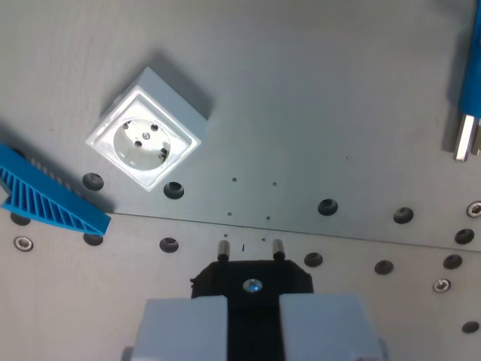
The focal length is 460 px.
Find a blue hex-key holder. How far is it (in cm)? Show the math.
Pixel: (37, 198)
Edges: (32, 218), (57, 182)
Size in pixels = √((57 − 32)² + (218 − 182)²) = 44 px
True size ≈ 3.5 cm
Distance from the camera = focal length × true size ÷ size in pixels = 460 × 3.5 ÷ 44 = 36.6 cm
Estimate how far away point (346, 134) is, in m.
0.383
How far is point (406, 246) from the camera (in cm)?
43.8
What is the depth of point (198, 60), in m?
0.352
